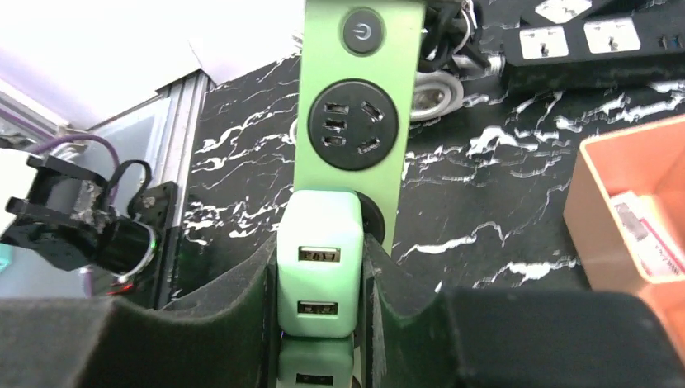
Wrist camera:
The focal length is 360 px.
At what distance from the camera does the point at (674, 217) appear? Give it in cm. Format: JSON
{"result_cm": 23.5}

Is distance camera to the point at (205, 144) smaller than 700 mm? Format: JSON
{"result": true}

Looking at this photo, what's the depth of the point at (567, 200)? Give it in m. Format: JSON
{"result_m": 0.252}

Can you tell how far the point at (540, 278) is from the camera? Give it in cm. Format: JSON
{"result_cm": 25.8}

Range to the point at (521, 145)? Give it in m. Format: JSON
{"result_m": 0.314}

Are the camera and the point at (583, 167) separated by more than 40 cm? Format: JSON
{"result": false}

